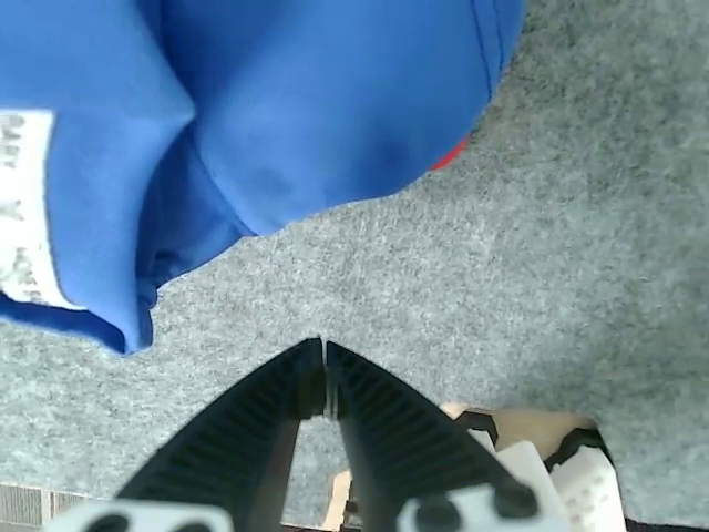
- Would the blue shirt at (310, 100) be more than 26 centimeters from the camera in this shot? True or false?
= False
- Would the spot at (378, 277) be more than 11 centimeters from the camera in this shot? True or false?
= True
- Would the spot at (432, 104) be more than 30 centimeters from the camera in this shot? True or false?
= False
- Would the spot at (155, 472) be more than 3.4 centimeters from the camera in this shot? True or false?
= True
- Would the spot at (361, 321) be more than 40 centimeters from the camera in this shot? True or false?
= False
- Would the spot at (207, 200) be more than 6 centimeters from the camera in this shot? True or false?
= True
